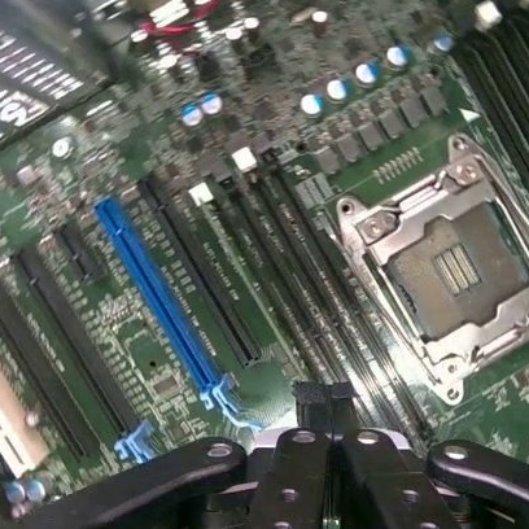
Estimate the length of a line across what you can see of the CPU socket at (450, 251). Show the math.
Actual size ≈ 8.4 cm
Edges: (409, 188), (513, 349)
Size in pixels = √((513 − 409)² + (349 − 188)²) = 192 px
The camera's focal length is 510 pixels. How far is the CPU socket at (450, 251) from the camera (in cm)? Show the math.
Depth = focal length × actual size ÷ size in pixels = 510 × 8.4 ÷ 192 = 22.3 cm
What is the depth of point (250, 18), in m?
0.207
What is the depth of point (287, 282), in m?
0.218
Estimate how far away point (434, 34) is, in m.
0.221
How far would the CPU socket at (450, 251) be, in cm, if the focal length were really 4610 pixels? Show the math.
Depth = focal length × actual size ÷ size in pixels = 4610 × 8.4 ÷ 192 = 201.7 cm
